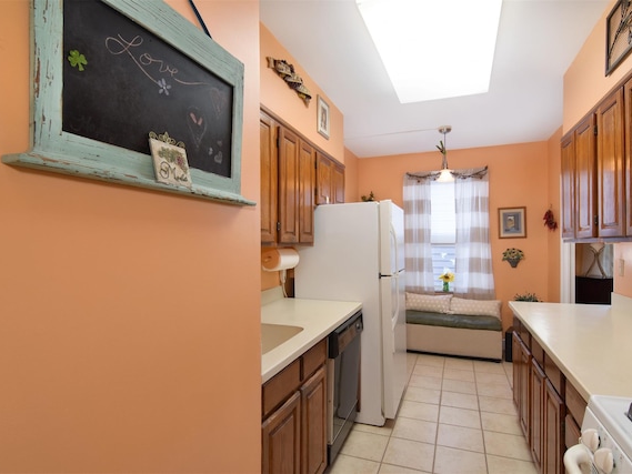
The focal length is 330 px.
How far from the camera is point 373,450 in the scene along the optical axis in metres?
2.19

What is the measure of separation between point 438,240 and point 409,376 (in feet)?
6.13

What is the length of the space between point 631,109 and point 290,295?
2.38 meters

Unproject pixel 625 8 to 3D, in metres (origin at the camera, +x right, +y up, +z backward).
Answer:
(1.52, 1.12, -1.55)

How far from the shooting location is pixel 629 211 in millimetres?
1444

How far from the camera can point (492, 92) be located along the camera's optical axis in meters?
2.74

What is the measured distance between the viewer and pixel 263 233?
1.82 metres

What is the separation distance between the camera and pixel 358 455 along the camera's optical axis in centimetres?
214

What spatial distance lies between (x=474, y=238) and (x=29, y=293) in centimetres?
440

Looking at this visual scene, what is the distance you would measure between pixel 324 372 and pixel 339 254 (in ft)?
3.18

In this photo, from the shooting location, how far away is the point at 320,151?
266cm

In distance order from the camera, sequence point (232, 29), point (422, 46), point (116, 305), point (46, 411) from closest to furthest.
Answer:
point (46, 411) → point (116, 305) → point (232, 29) → point (422, 46)

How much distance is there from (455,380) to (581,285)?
1602 millimetres

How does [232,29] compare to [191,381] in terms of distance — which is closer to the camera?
[191,381]

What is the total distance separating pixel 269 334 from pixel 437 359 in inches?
106

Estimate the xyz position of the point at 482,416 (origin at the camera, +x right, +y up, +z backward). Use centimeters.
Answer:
(132, -142, -254)

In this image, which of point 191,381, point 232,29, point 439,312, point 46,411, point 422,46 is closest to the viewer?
point 46,411

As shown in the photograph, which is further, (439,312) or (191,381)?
(439,312)

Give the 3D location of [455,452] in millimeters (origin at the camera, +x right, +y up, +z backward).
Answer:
(927, -1423, -2135)

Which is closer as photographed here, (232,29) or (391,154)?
(232,29)

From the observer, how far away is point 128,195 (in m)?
0.74

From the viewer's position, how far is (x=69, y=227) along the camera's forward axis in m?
0.63

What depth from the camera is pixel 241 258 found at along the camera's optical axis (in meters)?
1.11
